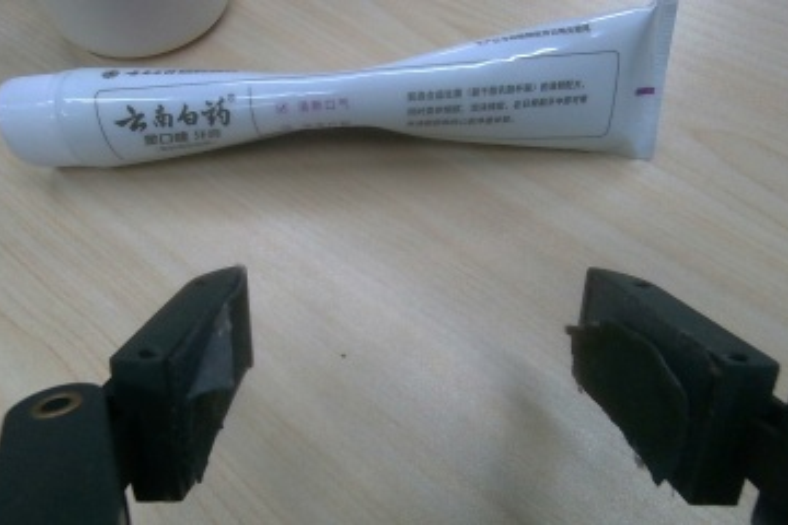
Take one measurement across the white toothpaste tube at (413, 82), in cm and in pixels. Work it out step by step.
True size ≈ 19.3 cm
Opposite edges: (0, 87), (663, 79)
Apparent size = √((663 − 0)² + (87 − 79)²) = 663 px
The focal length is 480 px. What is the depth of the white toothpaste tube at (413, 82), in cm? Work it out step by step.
Distance from the camera = focal length × true size / apparent size = 480 × 19.3 / 663 = 14.0 cm
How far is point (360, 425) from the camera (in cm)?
11.7
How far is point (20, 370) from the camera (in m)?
0.12
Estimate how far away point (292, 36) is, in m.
0.19
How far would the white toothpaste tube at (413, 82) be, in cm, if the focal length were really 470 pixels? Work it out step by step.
Distance from the camera = focal length × true size / apparent size = 470 × 19.3 / 663 = 13.7 cm
